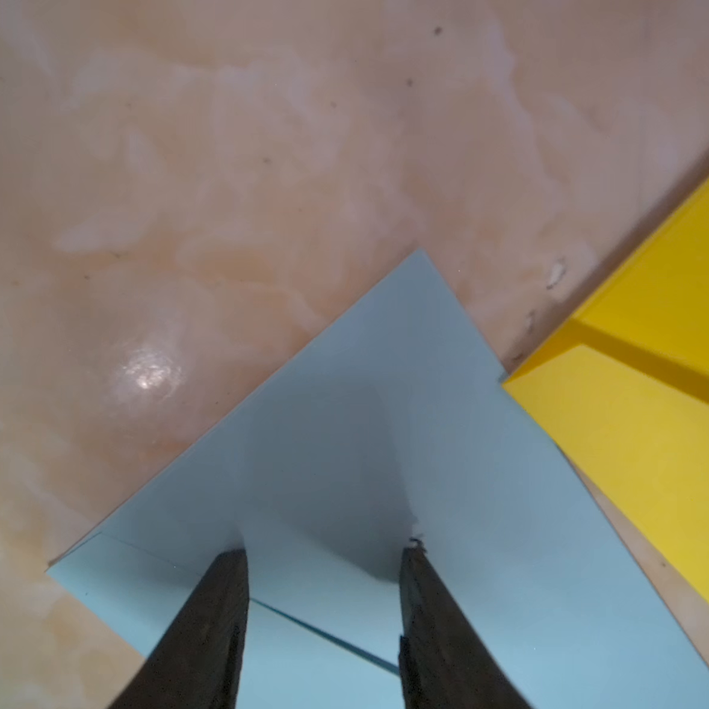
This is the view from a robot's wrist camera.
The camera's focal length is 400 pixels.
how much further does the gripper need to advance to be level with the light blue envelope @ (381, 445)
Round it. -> 1 cm.
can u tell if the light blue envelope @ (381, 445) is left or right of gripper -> Right.
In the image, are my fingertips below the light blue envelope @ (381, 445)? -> Yes.
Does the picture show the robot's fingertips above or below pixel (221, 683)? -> Above.
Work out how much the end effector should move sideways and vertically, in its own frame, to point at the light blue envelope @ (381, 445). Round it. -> 1 cm to the right, 3 cm up.
